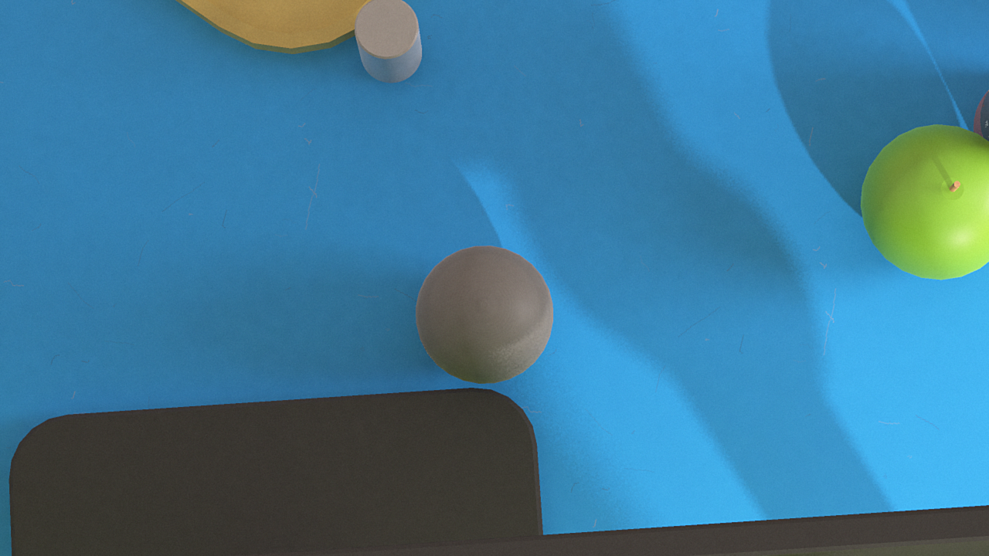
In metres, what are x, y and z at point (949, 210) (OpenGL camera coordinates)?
(0.183, 0.027, -0.962)

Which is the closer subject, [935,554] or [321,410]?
[935,554]

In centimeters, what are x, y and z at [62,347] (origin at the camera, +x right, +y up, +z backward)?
(-18.3, -3.0, -101.4)

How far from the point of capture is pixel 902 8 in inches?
40.72

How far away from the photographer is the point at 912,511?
22.09 inches

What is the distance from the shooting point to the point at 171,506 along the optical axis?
994mm

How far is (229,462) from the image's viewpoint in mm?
996

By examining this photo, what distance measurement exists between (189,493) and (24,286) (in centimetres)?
11.5

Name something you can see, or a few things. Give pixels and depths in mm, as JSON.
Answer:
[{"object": "cylinder", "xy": [389, 39], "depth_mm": 987}]

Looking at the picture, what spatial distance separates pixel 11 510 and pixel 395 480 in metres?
0.16

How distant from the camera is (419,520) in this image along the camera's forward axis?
992 mm

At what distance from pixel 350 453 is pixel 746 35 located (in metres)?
0.25

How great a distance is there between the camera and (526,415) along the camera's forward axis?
3.283 ft

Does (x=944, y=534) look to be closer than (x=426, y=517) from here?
Yes

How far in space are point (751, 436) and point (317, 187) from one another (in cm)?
21.2

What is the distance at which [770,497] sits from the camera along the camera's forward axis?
100.3 cm

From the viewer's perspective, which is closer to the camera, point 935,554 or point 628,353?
point 935,554

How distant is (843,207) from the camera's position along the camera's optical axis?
1021 mm
